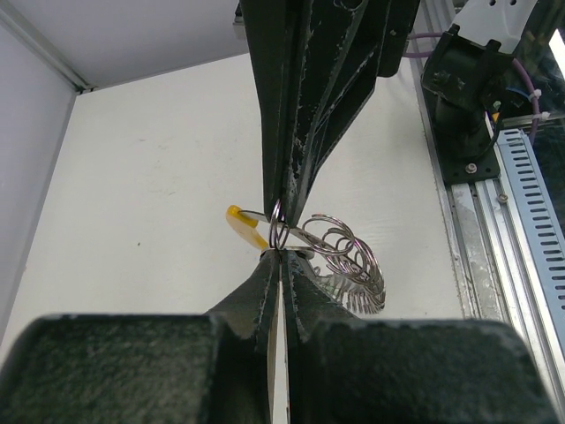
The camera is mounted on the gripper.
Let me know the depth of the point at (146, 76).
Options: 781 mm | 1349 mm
781 mm
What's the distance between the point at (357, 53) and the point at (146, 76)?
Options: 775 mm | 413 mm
775 mm
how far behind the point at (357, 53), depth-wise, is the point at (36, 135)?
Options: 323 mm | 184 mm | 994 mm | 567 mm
567 mm
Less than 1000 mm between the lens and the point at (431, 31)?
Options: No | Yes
Yes
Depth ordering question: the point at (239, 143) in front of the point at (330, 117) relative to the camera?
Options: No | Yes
No
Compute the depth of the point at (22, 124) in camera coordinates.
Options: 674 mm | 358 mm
674 mm
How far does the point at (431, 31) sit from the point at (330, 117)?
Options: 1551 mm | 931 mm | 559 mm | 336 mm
559 mm
